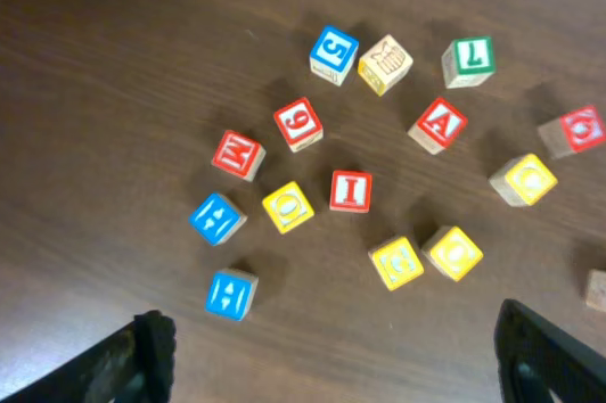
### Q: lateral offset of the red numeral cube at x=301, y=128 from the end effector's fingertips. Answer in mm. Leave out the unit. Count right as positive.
-17

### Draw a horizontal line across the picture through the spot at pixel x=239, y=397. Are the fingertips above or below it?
above

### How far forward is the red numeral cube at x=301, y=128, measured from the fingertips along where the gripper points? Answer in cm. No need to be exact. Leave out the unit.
21

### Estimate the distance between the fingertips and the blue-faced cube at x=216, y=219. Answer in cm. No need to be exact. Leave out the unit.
21

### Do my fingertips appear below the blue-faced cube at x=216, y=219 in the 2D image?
yes

